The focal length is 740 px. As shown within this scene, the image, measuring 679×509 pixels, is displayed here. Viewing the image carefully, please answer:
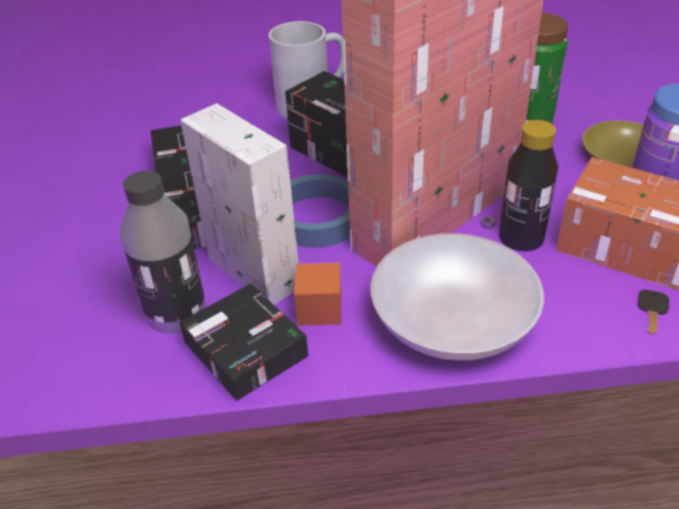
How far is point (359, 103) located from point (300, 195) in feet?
0.673

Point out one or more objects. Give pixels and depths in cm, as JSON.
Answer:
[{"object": "key", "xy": [653, 306], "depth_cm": 66.2}, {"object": "block", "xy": [318, 294], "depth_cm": 63.9}, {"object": "box", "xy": [643, 225], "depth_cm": 65.8}, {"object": "bottle", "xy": [529, 188], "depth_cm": 67.9}]

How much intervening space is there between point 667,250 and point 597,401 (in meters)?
1.053

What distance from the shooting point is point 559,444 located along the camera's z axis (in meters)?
1.542

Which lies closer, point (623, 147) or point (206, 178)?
point (206, 178)

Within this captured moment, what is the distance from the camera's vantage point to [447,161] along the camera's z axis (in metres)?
0.684

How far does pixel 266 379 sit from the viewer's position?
0.615 m

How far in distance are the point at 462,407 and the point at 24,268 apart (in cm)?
110.9

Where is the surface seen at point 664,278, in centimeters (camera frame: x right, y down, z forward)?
(30.4, 2.2, 67.9)

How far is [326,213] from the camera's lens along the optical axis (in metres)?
0.788

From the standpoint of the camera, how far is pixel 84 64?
1072mm

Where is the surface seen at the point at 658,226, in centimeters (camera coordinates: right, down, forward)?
(28.6, -2.5, 65.1)

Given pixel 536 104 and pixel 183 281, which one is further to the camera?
pixel 536 104

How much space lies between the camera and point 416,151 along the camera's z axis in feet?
2.098

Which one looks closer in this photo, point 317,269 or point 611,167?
point 317,269

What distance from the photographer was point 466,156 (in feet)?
2.311

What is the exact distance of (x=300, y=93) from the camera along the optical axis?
82.8 centimetres

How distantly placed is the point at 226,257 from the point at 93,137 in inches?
12.97
